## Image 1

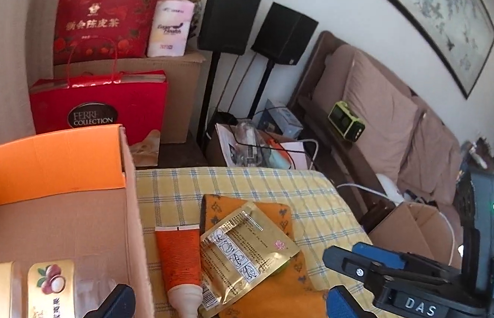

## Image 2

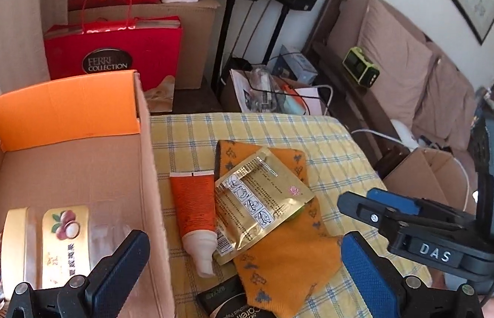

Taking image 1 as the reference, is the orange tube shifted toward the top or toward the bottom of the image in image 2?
toward the top

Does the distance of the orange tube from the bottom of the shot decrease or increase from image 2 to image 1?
decrease

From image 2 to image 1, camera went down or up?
up

